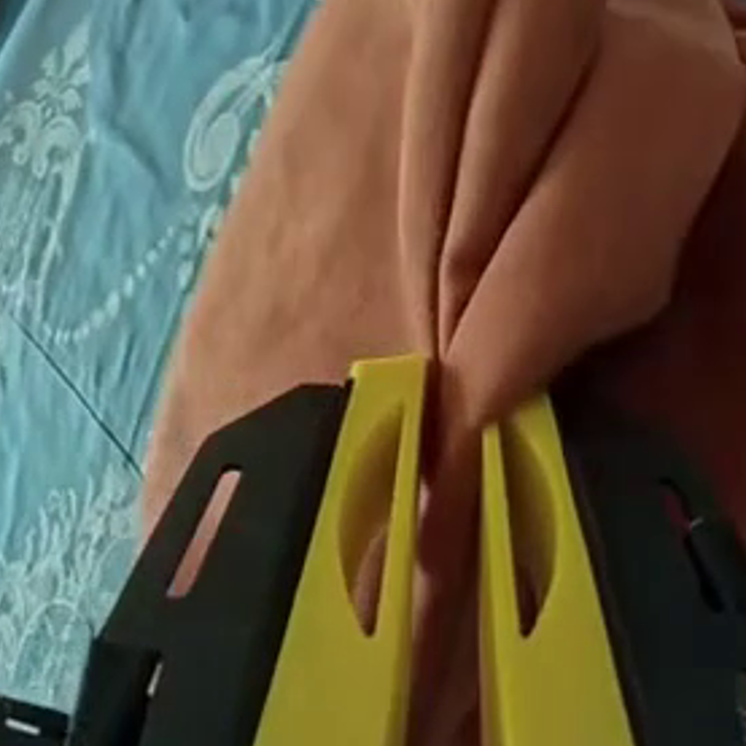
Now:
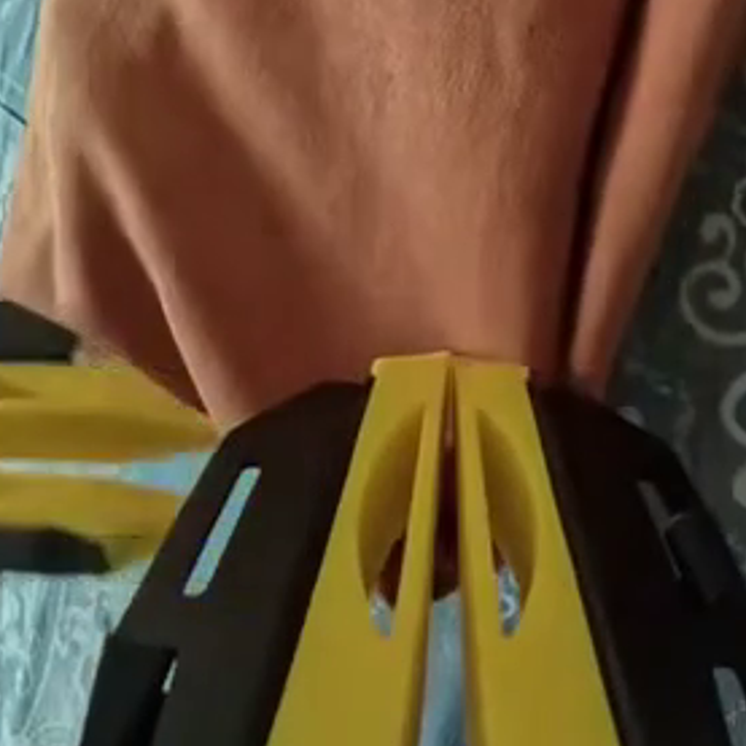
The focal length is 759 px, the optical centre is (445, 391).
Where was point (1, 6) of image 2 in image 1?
[91, 313]
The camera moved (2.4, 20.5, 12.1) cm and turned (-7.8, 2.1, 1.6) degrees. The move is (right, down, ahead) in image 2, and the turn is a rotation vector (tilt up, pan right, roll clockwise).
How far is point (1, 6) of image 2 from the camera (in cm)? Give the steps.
Match in image 1: (91, 313)
Lens distortion: too large to triangulate
Depth by eye ≈ 62.8 cm
